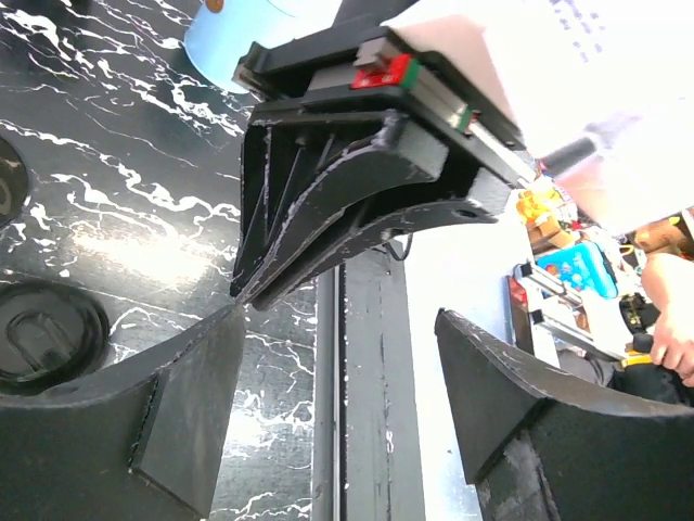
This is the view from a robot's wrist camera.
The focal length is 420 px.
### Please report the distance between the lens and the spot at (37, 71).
Approx. 15.4 inches.

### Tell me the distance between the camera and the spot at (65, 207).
Approx. 14.3 inches.

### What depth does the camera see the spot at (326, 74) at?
Approx. 5.1 inches.

